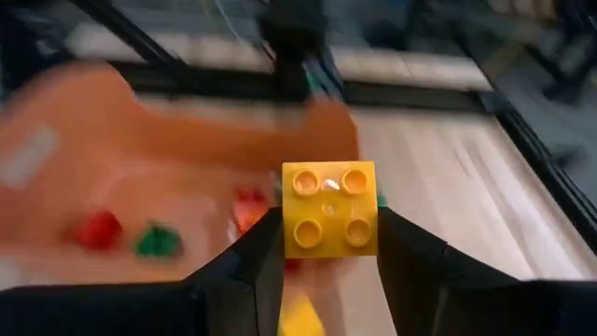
Question: If the image were flipped left-to-right, on which side of the yellow block at (328, 188) would the green block at (160, 243) be, left or right?
Answer: right

Question: If a caption for this image read 'the yellow block at (328, 188) is on the left, the green block at (160, 243) is on the right', would the caption contain an error?
Answer: yes

